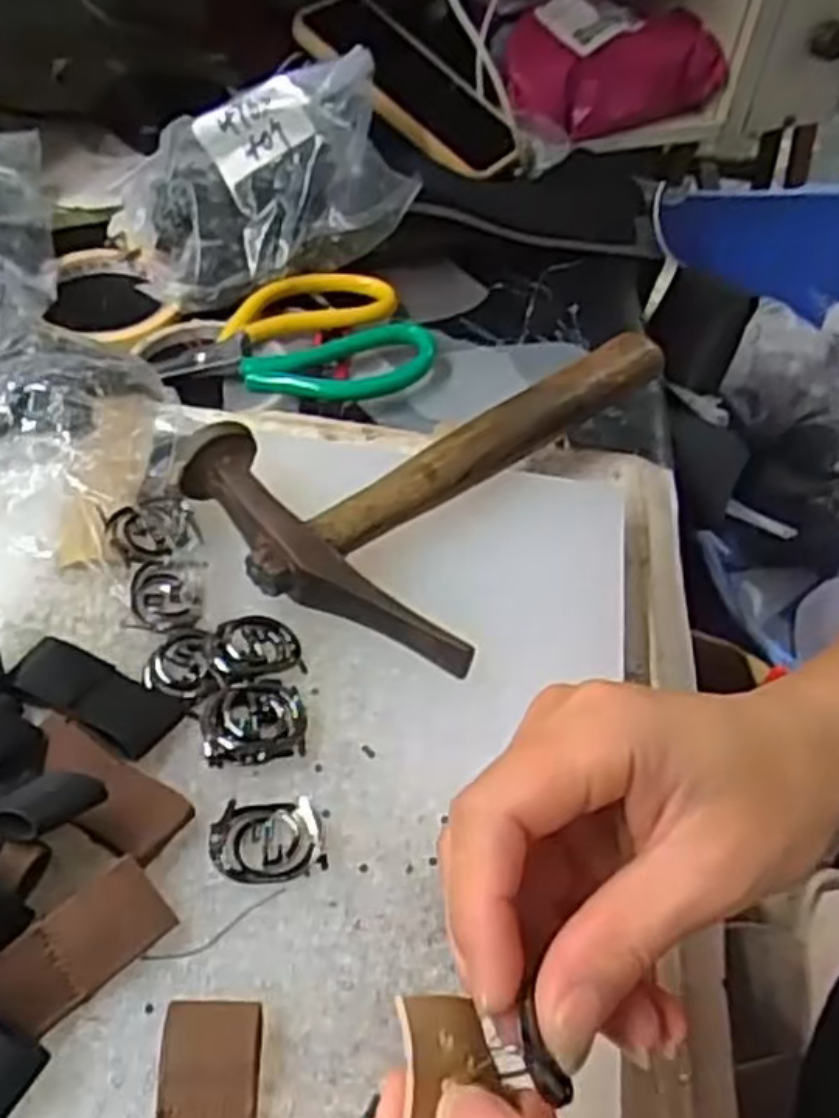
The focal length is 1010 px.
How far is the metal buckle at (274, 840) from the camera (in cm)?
31.7
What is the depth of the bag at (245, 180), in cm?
58.7
